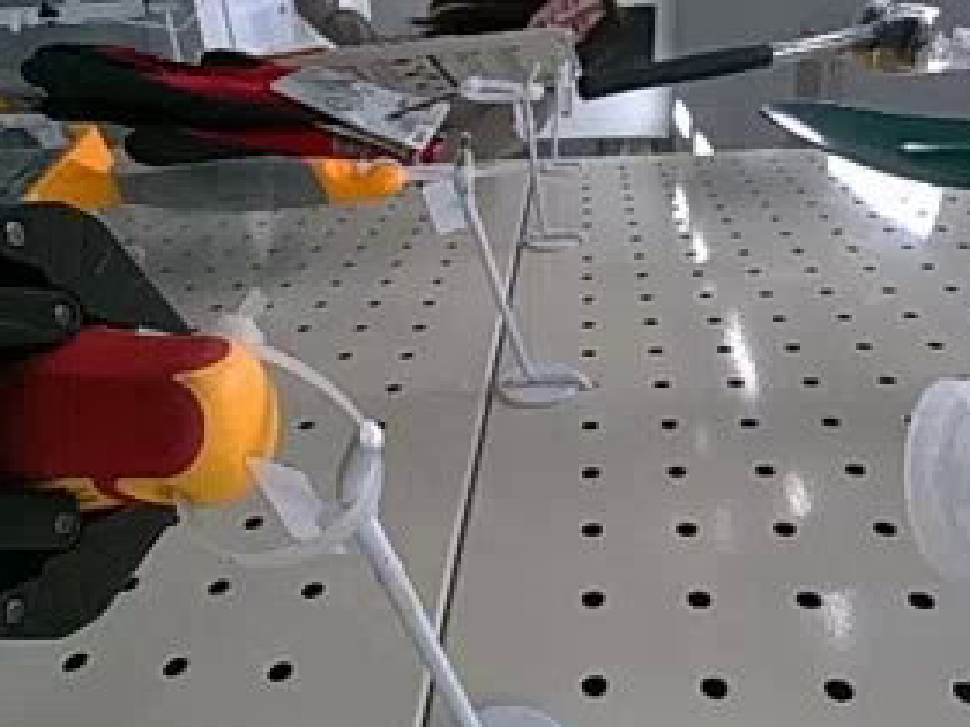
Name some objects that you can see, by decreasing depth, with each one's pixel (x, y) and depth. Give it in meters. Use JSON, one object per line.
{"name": "white hook stand", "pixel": [528, 386], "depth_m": 0.305}
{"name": "orange plastic object", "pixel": [84, 178], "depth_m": 0.289}
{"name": "orange plastic object", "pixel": [344, 181], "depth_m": 0.265}

